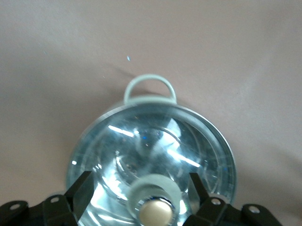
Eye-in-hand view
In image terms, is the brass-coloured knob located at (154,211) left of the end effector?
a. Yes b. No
b.
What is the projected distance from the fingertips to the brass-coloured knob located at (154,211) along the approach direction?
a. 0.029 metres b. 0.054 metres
a.
